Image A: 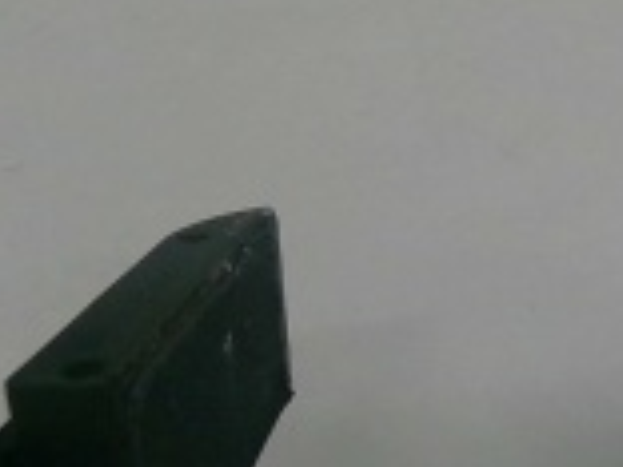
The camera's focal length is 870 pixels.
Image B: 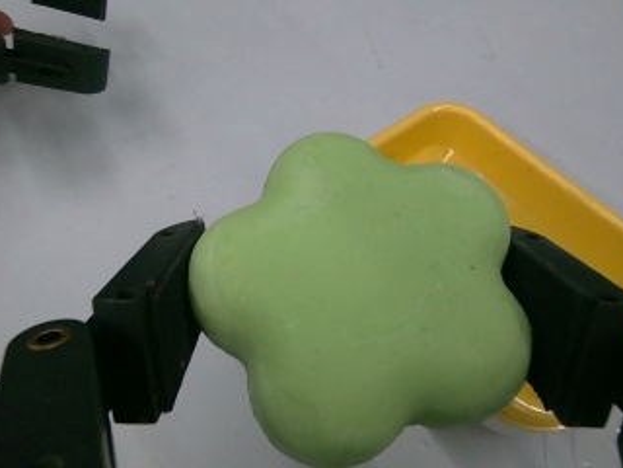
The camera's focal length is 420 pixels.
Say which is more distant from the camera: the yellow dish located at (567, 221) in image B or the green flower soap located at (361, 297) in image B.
the yellow dish

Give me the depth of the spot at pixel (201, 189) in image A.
20.2 centimetres

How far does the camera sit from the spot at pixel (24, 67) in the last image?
19.5 centimetres

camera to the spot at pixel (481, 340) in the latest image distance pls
7.1 centimetres

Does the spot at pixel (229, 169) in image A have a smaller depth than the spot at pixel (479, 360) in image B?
no

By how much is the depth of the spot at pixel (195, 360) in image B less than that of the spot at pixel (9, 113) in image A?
4.1 centimetres

